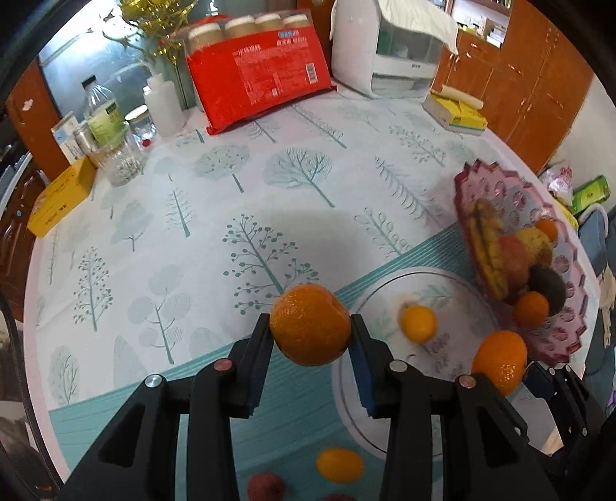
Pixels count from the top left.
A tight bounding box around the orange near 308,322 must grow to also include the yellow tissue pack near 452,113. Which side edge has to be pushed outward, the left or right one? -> right
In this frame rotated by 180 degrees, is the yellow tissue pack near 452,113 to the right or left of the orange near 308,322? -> left
